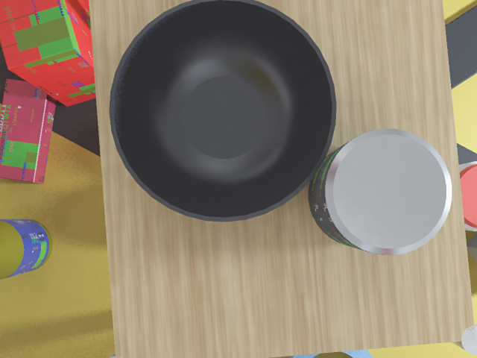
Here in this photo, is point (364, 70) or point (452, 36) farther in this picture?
point (452, 36)

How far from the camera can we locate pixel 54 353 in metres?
0.85

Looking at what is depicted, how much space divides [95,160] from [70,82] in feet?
0.44

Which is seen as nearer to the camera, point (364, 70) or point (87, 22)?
point (364, 70)

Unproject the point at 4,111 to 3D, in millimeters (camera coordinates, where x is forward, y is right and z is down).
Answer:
(825, -266, -77)

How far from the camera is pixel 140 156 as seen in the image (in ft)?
1.64

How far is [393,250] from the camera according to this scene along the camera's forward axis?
0.42 meters

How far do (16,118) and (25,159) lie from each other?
0.158 ft

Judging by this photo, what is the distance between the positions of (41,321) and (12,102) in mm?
258

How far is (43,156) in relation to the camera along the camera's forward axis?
84.5 cm

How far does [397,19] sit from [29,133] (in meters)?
0.46

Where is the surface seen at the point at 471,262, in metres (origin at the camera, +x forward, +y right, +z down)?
(0.860, 0.276, 0.099)

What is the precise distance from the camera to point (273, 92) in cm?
52.7

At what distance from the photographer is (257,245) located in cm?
52.8

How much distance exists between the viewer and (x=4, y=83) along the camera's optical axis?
0.87m

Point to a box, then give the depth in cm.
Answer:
(25,131), 82.3 cm

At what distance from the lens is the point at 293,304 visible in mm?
526

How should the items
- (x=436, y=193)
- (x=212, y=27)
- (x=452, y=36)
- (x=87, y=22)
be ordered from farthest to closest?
(x=452, y=36)
(x=87, y=22)
(x=212, y=27)
(x=436, y=193)
